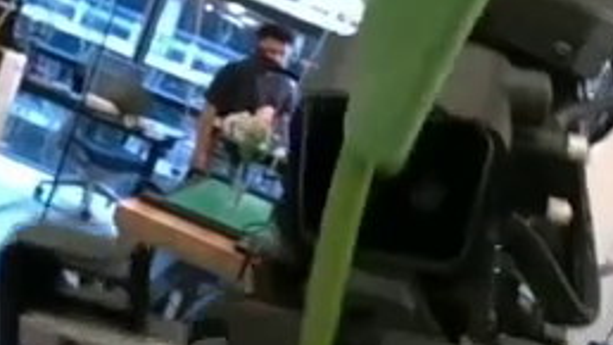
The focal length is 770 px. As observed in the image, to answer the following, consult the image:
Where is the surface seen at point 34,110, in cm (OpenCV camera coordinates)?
(-161.0, -35.8, 456.3)

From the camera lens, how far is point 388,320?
18.4 centimetres

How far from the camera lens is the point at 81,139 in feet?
14.988

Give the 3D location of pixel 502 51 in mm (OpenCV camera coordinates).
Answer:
(56, -34, 227)

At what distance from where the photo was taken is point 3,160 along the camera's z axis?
179.66 inches

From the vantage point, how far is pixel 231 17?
4798 millimetres

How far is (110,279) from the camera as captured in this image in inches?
7.68

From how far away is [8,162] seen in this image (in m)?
4.568

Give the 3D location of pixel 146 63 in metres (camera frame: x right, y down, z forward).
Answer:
(-0.979, -0.656, 4.747)

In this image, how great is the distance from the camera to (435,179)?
0.184 m

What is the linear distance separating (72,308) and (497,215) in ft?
0.368

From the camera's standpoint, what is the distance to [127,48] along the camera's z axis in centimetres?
476.0

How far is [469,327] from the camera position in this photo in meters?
0.191
